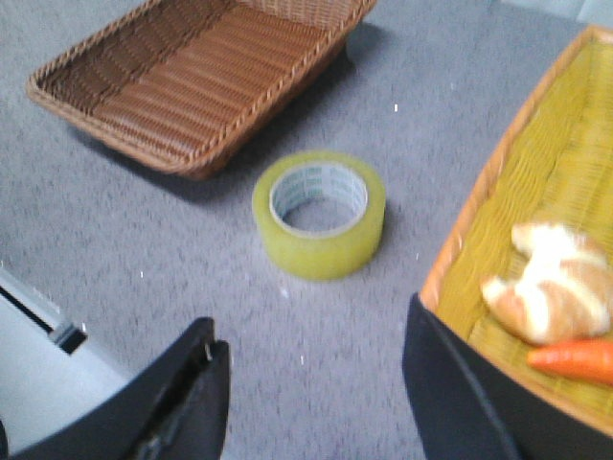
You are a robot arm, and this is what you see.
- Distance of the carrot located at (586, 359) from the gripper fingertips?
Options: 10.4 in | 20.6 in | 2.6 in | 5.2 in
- 10.4 in
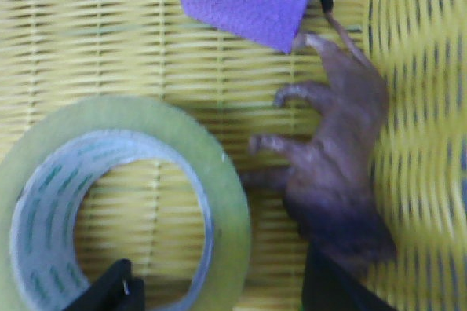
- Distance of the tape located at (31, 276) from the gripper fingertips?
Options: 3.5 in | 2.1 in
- 3.5 in
